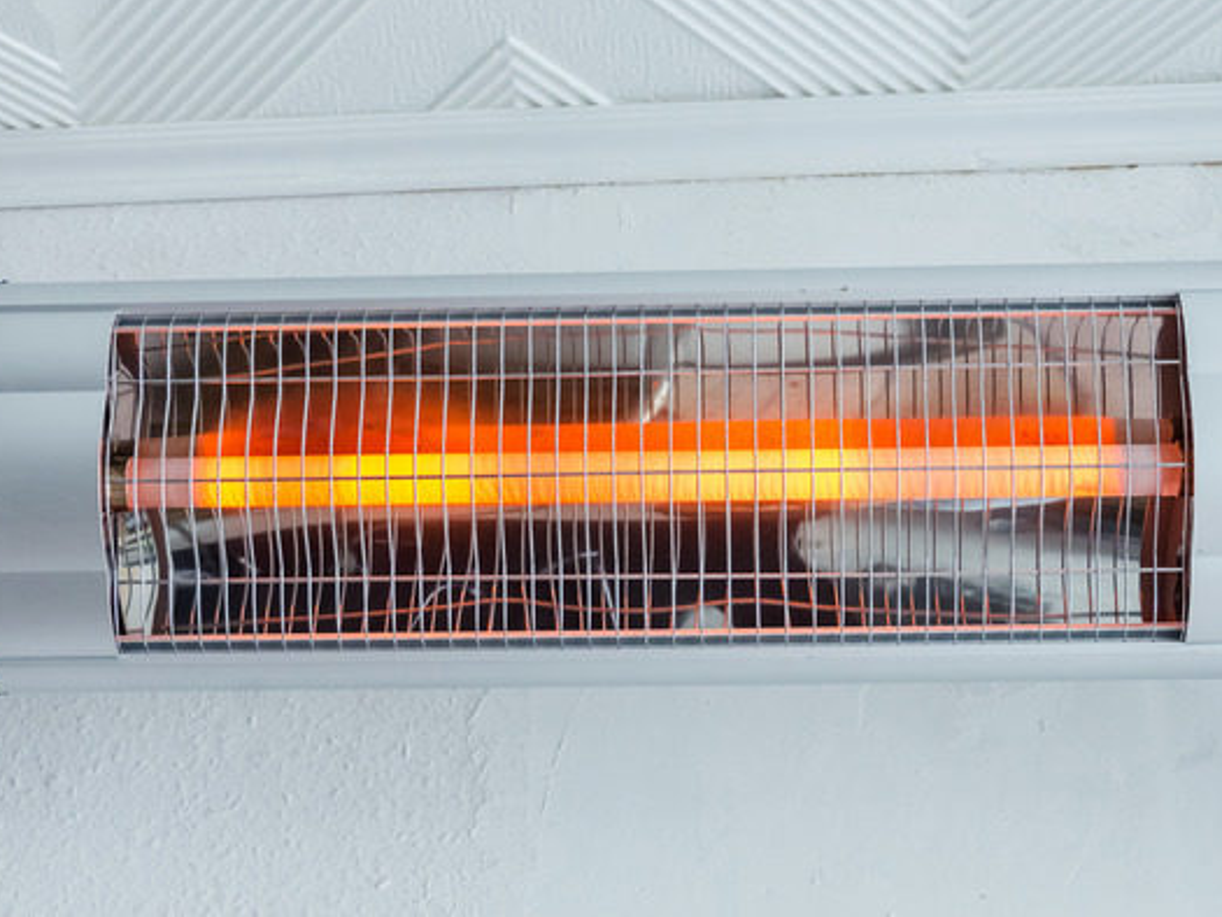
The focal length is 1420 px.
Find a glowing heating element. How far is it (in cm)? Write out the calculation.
Position in the image: (645, 475)
Endpoints: (115, 485), (1185, 466)
Span in pixels = sqrt((1185 - 115)**2 + (485 - 466)**2) = 1070 px
Actual span ~ 42.1 cm
Depth = focal length * actual span / span in pixels = 1420 * 42.1 / 1070 = 55.9 cm
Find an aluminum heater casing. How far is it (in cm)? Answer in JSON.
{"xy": [59, 503], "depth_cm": 53.5}
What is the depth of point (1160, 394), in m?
0.55
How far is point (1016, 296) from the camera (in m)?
0.56
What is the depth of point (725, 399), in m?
0.56
